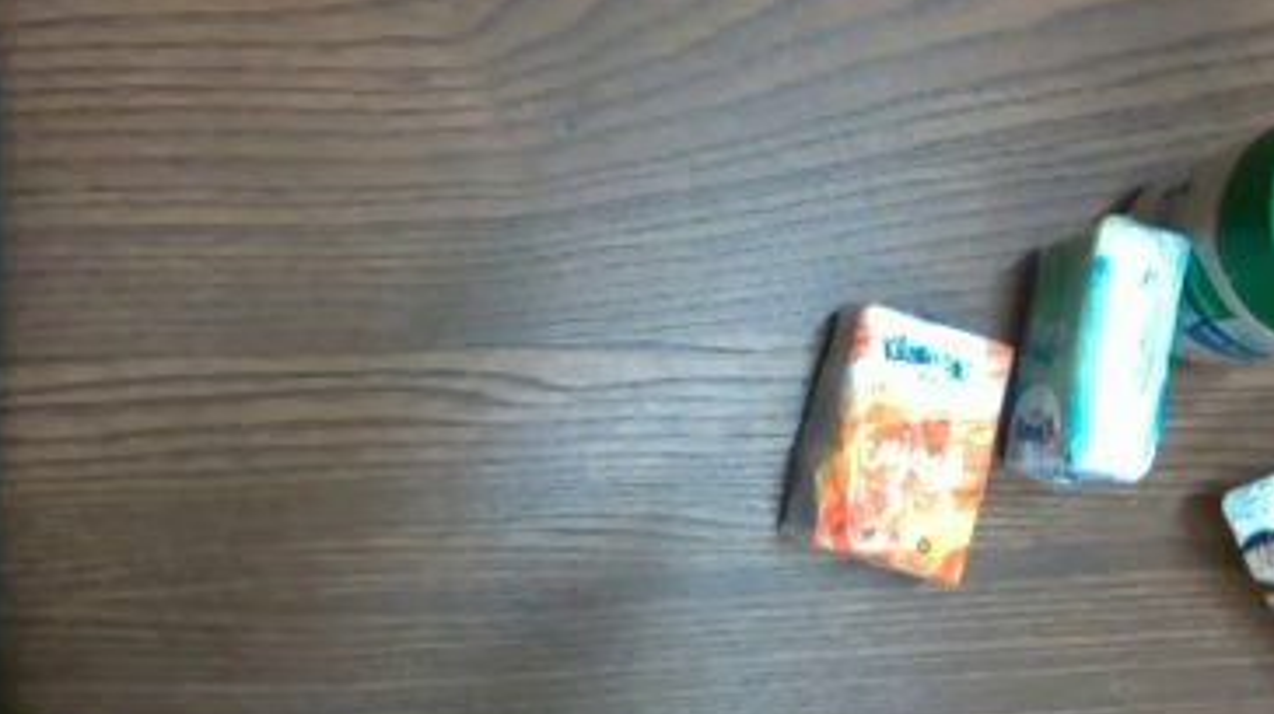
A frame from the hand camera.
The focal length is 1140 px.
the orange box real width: 2.2 inches
